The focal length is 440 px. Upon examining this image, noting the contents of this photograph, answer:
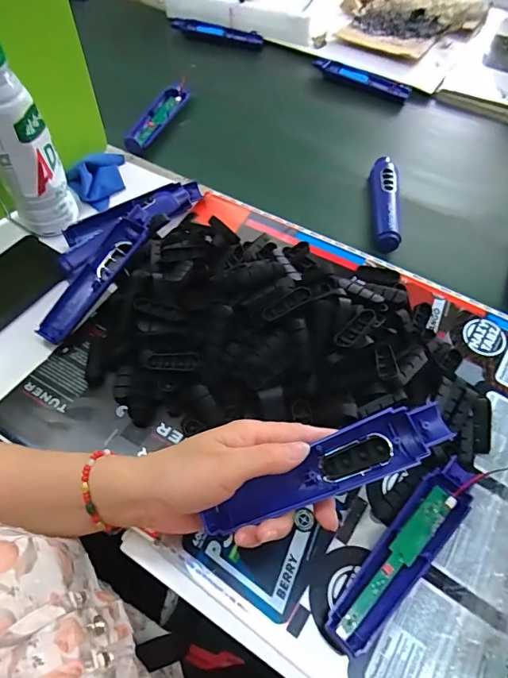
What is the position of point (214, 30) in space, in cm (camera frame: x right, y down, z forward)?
(-7.6, -59.4, 85.4)

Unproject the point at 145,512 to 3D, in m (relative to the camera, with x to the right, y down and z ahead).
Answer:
(-0.071, 0.114, 0.291)

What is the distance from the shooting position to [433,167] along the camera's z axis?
68.3cm

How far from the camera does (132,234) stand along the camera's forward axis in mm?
486

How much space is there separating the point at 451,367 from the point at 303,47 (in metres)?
0.71

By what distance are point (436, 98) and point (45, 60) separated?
2.072ft

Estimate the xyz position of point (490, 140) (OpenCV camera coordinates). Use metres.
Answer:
(0.385, -0.323, 0.723)

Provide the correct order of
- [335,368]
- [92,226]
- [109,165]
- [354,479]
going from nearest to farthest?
[354,479]
[335,368]
[92,226]
[109,165]

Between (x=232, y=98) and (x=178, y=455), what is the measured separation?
2.300 feet

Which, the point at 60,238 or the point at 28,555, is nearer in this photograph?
the point at 28,555

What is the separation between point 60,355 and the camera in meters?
0.45

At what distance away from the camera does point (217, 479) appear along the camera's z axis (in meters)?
0.27

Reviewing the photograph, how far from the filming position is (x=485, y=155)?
0.71 meters

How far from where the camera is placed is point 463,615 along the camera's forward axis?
1.070 ft

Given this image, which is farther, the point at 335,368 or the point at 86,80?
the point at 86,80

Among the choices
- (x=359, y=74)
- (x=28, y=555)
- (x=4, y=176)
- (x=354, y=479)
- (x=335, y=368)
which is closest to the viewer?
(x=28, y=555)

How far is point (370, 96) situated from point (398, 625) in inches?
30.35

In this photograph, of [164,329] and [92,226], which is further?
[92,226]

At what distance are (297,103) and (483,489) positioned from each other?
2.220 ft

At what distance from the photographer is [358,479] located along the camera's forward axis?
0.979 feet

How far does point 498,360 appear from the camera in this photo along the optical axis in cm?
45.5

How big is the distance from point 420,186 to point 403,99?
8.17 inches

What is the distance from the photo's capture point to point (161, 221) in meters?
0.51
